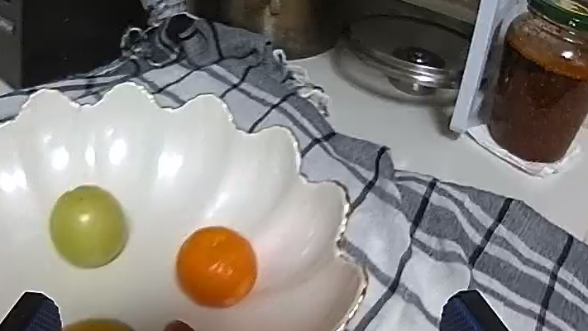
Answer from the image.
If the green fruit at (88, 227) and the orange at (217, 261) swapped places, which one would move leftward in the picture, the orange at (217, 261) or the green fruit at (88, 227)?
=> the orange
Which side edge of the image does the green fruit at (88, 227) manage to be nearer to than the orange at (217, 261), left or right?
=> left
